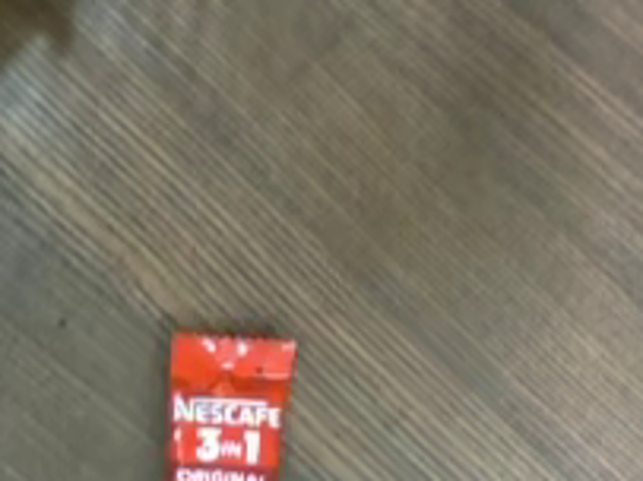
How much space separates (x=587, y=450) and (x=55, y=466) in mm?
155

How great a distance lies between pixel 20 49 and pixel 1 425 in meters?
0.106

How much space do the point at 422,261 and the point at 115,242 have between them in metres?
0.088

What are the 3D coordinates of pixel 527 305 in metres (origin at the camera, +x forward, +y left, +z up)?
(0.316, -0.057, -0.019)

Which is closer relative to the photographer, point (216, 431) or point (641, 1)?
point (216, 431)

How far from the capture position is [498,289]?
31.4cm

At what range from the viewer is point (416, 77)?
30.9 centimetres

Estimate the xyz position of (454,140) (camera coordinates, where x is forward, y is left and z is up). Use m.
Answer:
(0.312, -0.036, 0.028)

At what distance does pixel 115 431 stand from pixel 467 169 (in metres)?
0.126

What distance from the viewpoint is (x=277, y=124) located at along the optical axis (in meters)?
0.298

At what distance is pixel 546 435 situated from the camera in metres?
0.316

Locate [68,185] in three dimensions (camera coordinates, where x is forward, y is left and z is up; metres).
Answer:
(0.282, 0.071, 0.016)

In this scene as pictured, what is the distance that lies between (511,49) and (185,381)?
0.135 meters

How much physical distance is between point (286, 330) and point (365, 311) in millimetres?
24

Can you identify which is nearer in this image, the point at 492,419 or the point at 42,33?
the point at 42,33

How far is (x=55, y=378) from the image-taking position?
0.919 feet

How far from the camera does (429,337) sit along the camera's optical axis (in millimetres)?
308

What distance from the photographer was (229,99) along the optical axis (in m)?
0.295

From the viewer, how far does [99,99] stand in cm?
28.5

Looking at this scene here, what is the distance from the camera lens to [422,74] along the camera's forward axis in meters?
0.310
